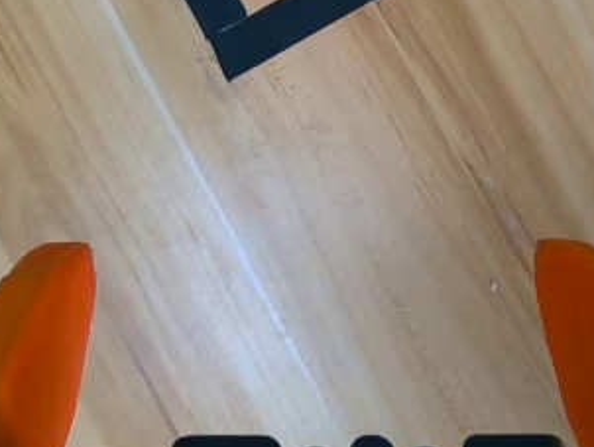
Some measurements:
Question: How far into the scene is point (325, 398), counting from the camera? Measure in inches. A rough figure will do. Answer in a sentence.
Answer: The range from the camera to point (325, 398) is 12 in.

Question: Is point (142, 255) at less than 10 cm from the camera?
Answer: No.

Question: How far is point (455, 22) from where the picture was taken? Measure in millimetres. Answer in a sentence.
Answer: Point (455, 22) has a depth from the camera of 307 mm.

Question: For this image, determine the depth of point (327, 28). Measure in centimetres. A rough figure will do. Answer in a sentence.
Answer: The range from the camera to point (327, 28) is 31 cm.

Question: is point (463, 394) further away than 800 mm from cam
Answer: No.

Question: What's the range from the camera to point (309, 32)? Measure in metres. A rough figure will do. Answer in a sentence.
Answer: The camera sees point (309, 32) at a depth of 0.31 m.

